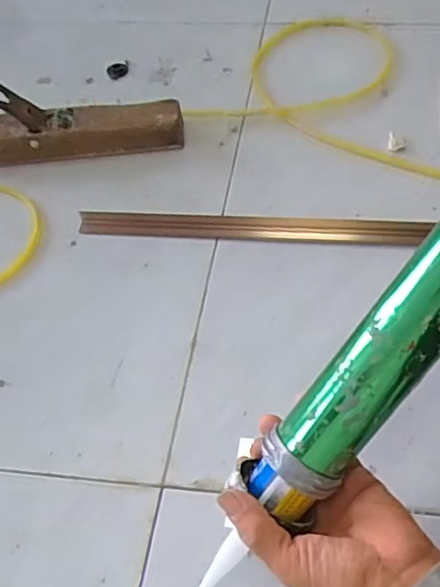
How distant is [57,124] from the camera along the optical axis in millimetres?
807

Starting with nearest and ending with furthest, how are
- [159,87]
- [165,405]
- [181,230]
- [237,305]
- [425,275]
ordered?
1. [425,275]
2. [165,405]
3. [237,305]
4. [181,230]
5. [159,87]

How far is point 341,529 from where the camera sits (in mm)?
393

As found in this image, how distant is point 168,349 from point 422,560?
0.36m

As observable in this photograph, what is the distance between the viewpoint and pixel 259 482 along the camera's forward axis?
40.0cm

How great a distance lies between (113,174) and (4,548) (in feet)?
1.53

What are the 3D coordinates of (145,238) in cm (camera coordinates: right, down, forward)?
(-8.7, -6.3, 74.0)

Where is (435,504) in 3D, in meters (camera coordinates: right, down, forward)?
(0.191, 0.187, 0.519)

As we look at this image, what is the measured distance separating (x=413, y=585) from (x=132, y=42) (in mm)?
832

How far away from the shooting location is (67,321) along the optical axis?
0.68 m

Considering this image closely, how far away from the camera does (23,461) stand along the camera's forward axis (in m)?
0.58

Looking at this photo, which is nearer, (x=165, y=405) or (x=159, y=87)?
(x=165, y=405)

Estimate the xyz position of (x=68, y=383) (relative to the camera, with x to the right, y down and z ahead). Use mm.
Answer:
(-156, 94, 636)

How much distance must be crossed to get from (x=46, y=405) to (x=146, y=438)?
0.11 m

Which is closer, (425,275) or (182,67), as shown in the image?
(425,275)

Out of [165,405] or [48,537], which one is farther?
[165,405]

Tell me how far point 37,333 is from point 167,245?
18.0cm

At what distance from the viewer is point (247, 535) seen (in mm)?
363

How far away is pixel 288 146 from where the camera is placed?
0.81m

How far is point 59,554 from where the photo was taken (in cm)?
52.7

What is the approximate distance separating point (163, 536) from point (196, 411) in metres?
0.12

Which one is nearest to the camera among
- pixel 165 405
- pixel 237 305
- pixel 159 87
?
pixel 165 405

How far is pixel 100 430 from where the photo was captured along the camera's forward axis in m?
0.60
